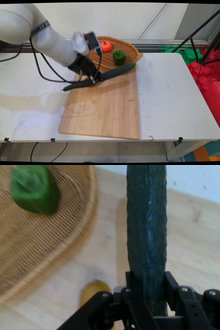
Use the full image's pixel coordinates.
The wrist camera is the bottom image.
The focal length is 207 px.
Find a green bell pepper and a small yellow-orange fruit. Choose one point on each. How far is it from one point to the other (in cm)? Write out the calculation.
Green bell pepper: pixel (32, 189), depth ≈ 33.5 cm
Small yellow-orange fruit: pixel (92, 290), depth ≈ 31.0 cm
Gap across the image ≈ 18.5 cm
Depth gap = 33.5 - 31.0 = 2.5 cm
Straight-line distance = sqrt(gap across the image^2 + depth gap^2) = sqrt(18.5^2 + 2.5^2) = 18.7 cm
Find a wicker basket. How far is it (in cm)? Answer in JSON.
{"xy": [41, 247], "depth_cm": 39.1}
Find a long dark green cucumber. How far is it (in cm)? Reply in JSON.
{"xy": [147, 230], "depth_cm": 15.6}
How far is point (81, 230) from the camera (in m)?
0.32
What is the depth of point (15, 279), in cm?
38.5
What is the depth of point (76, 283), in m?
0.38
